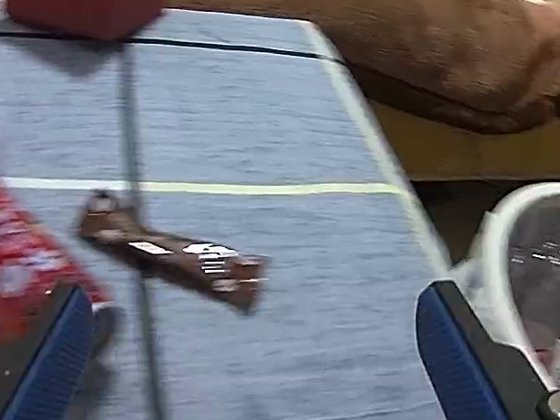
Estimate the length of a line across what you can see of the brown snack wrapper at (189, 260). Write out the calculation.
Real size ≈ 9.5 cm
Endpoints: (79, 214), (261, 291)
Size in pixels = √((261 − 79)² + (291 − 214)²) = 198 px
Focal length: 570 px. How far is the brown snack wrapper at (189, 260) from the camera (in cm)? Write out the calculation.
Depth = focal length × real size ÷ size in pixels = 570 × 9.5 ÷ 198 = 27.3 cm
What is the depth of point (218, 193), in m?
0.30
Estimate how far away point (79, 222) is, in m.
0.26
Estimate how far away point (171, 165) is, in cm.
31.5
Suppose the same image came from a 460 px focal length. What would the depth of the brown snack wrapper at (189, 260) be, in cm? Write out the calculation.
Depth = focal length × real size ÷ size in pixels = 460 × 9.5 ÷ 198 = 22.1 cm
